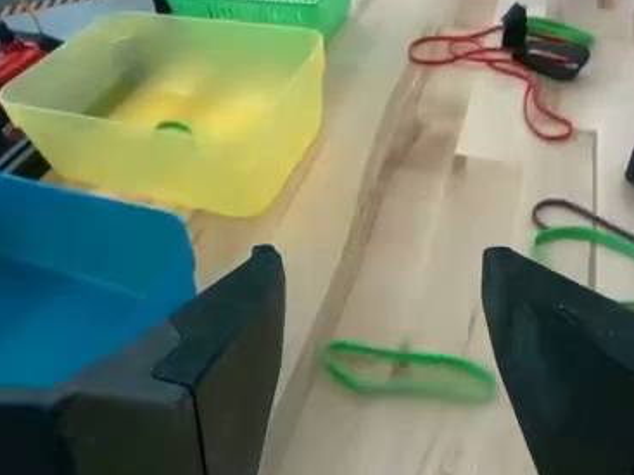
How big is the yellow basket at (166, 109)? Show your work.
Actual size ≈ 20.4 cm
Edge pixels: (0, 95), (318, 127)
Size in the image = √((318 − 0)² + (127 − 95)²) = 320 px
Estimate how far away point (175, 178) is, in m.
0.336
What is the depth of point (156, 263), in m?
0.278
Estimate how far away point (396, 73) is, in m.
0.448
